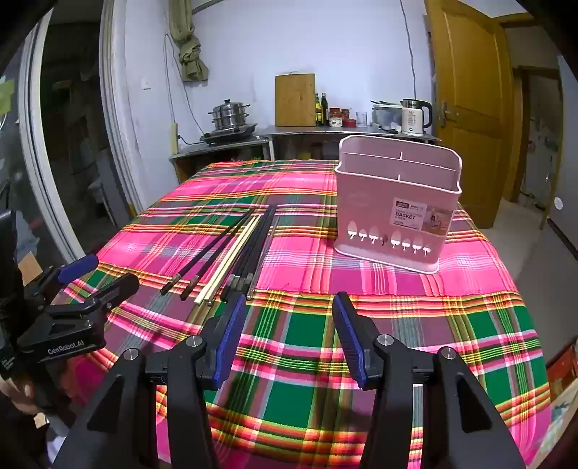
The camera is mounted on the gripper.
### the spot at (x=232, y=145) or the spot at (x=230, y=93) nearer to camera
The spot at (x=232, y=145).

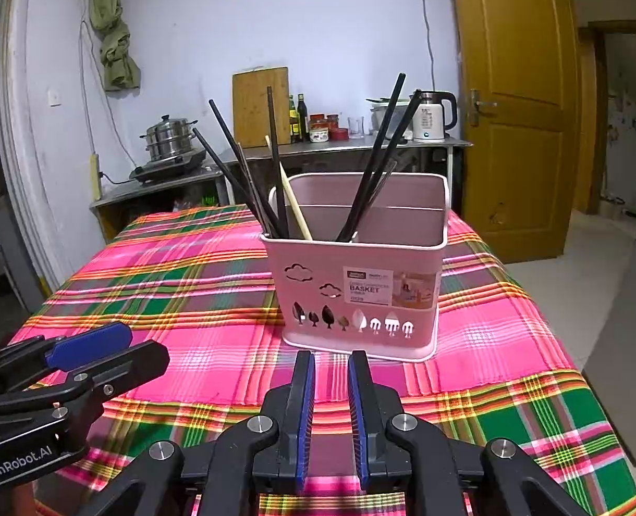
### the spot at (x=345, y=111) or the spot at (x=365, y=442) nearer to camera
The spot at (x=365, y=442).

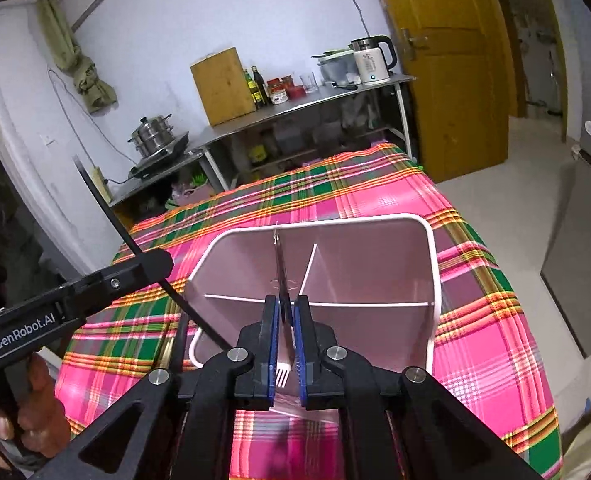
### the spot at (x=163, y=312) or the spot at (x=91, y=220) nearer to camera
The spot at (x=163, y=312).

